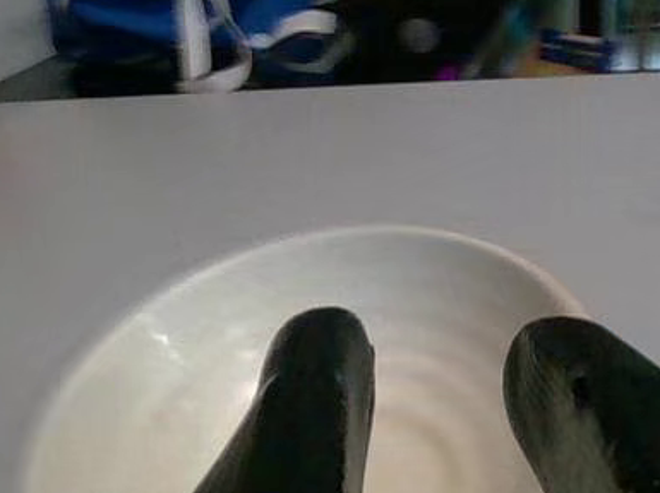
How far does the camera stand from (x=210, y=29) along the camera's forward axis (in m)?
0.703

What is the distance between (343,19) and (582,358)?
77.6cm

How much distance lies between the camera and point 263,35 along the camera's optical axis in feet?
2.406

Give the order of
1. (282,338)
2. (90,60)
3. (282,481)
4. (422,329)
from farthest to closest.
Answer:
(90,60) → (422,329) → (282,338) → (282,481)

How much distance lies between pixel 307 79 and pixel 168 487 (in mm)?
572

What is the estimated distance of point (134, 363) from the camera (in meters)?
0.230

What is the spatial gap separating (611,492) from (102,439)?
0.578 feet

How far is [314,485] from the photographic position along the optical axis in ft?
0.204

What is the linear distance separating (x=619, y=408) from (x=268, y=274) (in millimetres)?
187

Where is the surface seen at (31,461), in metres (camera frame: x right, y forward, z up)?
(-0.082, 0.195, -0.059)

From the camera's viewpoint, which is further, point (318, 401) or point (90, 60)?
point (90, 60)

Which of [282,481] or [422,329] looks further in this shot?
[422,329]

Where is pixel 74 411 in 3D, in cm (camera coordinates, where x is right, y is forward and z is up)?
(-7.5, 21.0, -4.9)

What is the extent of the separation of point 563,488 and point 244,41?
68.6cm

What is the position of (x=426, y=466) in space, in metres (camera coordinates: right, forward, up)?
(0.028, 0.199, -0.065)

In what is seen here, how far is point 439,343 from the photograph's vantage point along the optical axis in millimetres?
228

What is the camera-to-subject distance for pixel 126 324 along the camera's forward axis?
0.776 feet

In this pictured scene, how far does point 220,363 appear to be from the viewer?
0.785 feet

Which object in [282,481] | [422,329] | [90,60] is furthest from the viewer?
[90,60]

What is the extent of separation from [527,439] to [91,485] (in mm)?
150

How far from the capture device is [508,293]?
0.721ft

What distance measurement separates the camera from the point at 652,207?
0.342 meters
